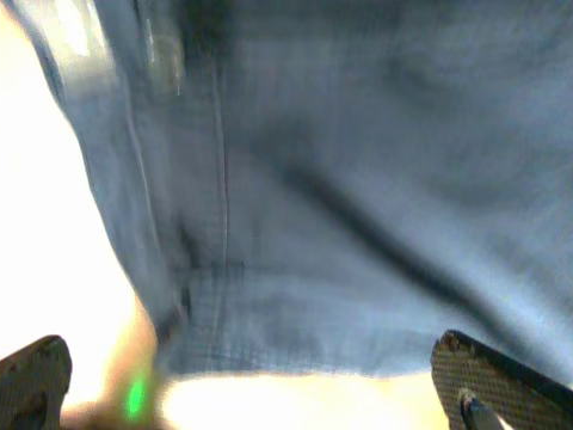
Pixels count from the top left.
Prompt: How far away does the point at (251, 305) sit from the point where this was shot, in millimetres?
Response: 250

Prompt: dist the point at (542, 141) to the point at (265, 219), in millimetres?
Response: 145

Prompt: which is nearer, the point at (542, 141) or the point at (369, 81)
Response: point at (369, 81)

